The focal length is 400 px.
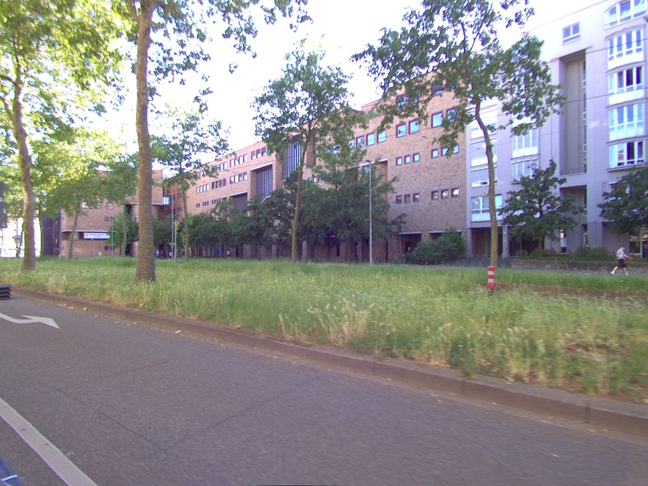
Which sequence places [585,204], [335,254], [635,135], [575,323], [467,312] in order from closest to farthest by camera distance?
[575,323] → [467,312] → [635,135] → [585,204] → [335,254]

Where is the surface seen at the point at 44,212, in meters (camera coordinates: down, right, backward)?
(-3.77, -35.78, -49.38)

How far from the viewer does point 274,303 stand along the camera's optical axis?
25.8 feet

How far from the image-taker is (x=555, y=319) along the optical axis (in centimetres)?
606

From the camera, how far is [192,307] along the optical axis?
8119mm

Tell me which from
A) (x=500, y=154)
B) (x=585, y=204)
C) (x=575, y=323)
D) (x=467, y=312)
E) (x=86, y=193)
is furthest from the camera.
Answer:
(x=86, y=193)

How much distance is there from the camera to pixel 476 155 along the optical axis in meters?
40.9

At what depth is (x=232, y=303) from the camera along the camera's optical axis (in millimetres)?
7779

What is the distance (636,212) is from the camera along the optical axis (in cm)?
2563

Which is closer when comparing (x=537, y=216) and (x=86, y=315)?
(x=86, y=315)

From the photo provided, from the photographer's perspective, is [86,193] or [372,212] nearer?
[372,212]

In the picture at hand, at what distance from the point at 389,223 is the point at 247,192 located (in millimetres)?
34712

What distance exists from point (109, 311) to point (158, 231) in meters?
45.1

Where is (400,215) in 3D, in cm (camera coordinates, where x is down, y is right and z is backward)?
(-311, 879, -4774)

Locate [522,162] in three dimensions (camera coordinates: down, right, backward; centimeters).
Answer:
(-697, 1753, -3718)

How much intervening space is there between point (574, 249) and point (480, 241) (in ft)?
30.5

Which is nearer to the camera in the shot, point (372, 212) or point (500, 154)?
point (372, 212)

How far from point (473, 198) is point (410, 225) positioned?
25.6 feet

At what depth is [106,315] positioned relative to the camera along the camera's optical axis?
883 cm

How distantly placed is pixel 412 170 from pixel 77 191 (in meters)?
37.2

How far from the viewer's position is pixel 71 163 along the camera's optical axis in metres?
40.5

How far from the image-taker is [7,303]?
37.7 feet

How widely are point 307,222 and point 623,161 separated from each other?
25716 millimetres
